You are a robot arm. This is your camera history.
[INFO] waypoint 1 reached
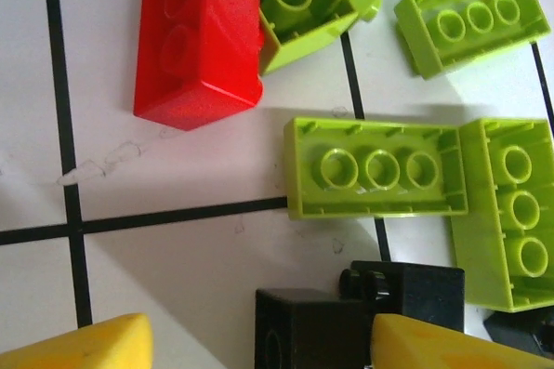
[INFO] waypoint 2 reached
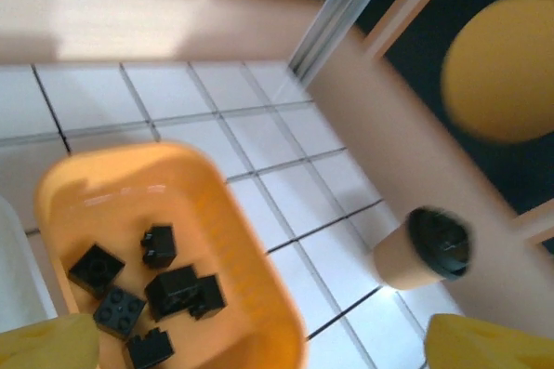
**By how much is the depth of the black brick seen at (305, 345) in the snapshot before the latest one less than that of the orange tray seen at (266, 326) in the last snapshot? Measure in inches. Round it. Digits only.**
10

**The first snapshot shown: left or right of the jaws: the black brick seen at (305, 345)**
right

